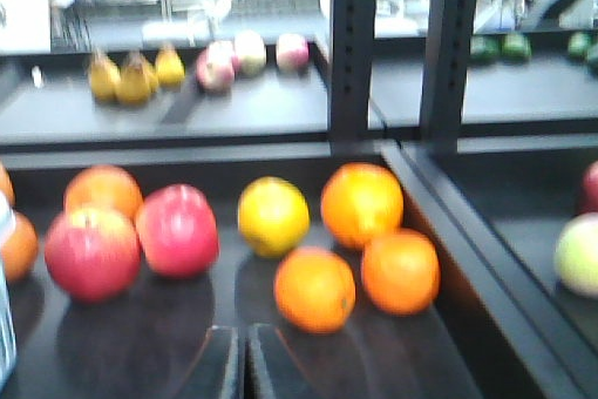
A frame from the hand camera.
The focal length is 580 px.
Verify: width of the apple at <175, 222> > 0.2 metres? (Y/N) N.
